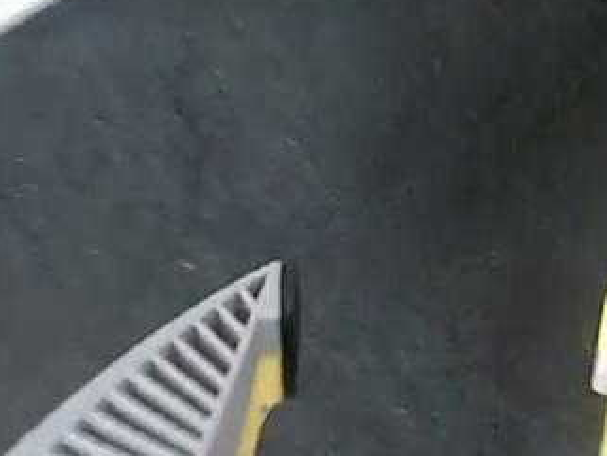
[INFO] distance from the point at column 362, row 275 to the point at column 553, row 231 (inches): 1.4
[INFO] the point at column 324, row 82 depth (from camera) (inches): 6.3
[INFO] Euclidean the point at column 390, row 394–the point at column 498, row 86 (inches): 2.3
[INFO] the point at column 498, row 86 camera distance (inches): 5.9
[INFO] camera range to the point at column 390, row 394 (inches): 6.2
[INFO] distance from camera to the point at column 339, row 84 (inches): 6.2
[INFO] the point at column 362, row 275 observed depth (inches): 6.3
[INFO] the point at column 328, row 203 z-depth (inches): 6.3
